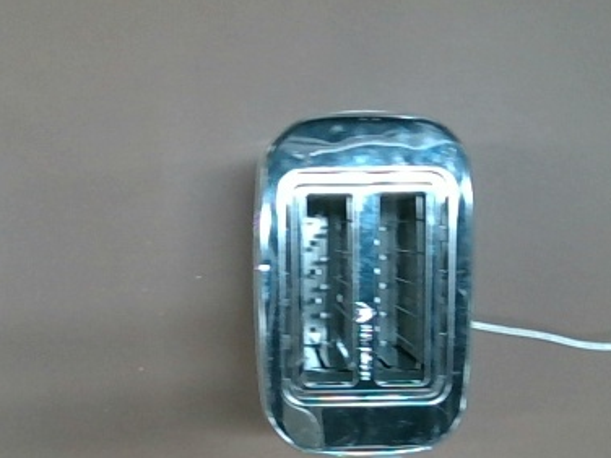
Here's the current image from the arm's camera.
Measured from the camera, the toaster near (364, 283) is 17.9 inches away.
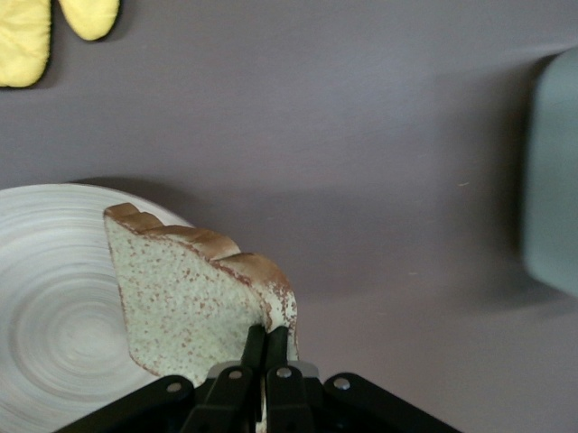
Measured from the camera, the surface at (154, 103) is 11.8 inches away.
